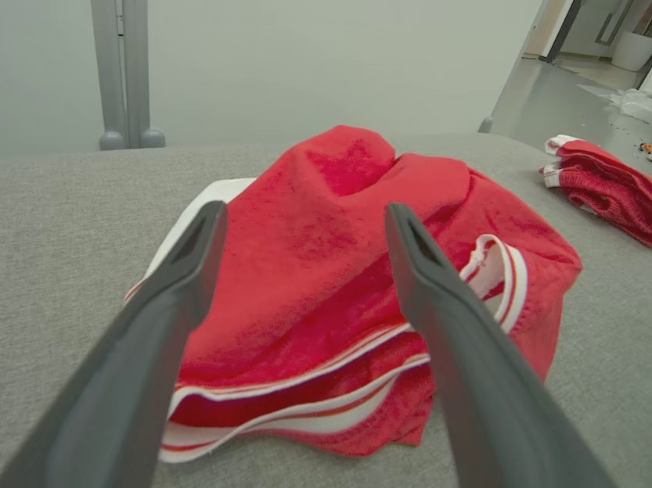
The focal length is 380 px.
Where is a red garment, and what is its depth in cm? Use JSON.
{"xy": [650, 211], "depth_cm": 37.2}
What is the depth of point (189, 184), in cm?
32.6
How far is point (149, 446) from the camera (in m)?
0.06
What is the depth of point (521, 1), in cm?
91.3
